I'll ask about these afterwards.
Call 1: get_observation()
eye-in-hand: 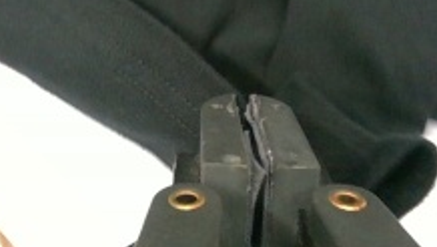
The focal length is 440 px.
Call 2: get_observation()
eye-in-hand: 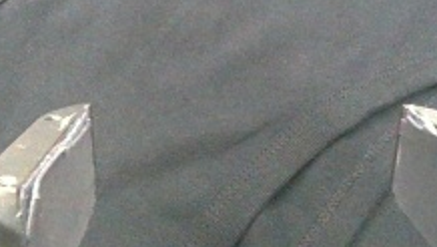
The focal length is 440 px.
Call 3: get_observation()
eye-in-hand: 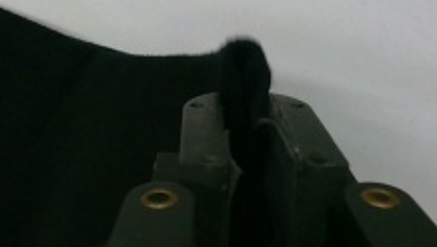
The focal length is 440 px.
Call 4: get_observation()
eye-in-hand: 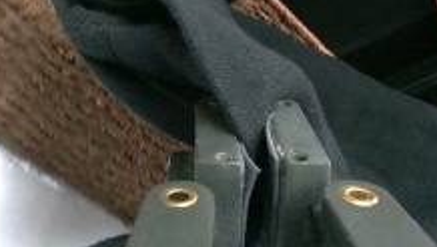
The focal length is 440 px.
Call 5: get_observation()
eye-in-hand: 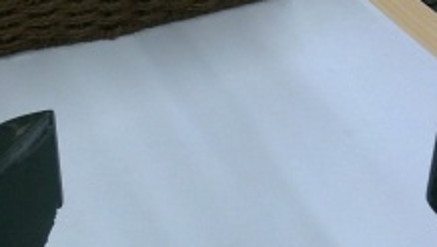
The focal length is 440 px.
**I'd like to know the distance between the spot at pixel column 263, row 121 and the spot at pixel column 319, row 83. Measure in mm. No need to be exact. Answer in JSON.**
{"value_mm": 67}

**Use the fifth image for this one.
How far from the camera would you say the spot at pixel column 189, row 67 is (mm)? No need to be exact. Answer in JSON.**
{"value_mm": 330}

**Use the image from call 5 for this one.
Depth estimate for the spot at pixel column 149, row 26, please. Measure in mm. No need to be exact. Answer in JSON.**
{"value_mm": 346}

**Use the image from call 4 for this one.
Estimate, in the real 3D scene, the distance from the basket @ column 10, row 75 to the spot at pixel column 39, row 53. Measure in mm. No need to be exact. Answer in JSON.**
{"value_mm": 27}

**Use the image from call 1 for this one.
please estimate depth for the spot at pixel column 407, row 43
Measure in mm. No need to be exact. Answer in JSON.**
{"value_mm": 185}

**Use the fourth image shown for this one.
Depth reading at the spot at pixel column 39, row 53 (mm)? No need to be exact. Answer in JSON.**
{"value_mm": 219}

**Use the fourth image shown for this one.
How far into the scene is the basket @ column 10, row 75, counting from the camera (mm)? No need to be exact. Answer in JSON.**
{"value_mm": 234}

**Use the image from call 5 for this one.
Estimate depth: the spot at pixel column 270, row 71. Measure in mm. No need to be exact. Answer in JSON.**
{"value_mm": 345}

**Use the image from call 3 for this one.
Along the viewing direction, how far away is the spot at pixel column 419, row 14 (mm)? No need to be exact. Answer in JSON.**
{"value_mm": 185}

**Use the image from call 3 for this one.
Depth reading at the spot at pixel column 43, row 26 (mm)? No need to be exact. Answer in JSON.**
{"value_mm": 173}

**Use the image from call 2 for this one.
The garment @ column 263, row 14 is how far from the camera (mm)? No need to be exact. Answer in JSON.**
{"value_mm": 210}

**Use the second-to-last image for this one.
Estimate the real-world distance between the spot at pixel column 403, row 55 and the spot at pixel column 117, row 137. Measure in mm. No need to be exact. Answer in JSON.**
{"value_mm": 1357}

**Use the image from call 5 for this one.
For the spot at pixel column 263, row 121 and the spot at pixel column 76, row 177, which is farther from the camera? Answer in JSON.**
{"value": "spot at pixel column 263, row 121"}

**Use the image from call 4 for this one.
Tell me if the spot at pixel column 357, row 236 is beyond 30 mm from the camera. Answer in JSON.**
{"value": true}

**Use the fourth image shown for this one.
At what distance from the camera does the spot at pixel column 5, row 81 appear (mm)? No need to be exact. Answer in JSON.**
{"value_mm": 237}

